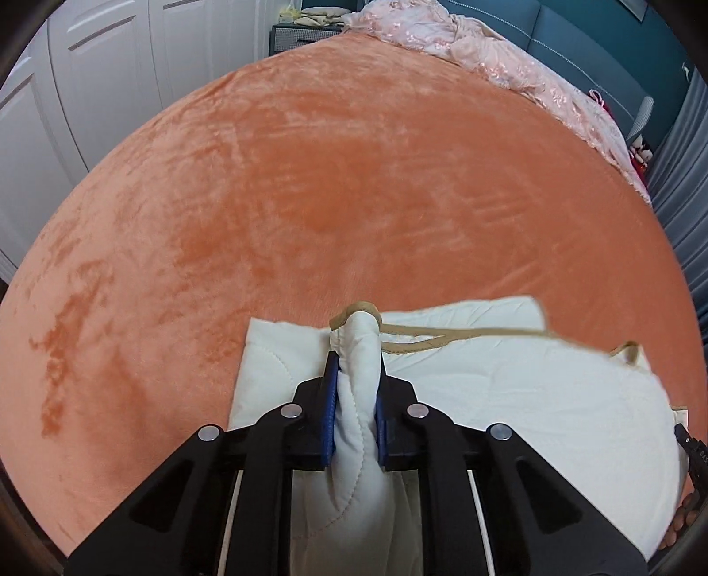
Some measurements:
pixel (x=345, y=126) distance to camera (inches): 11.3
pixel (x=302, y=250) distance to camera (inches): 7.4
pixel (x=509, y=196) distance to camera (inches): 11.2
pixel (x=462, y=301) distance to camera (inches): 7.6
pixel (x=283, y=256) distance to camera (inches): 7.2
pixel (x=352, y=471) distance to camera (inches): 2.9
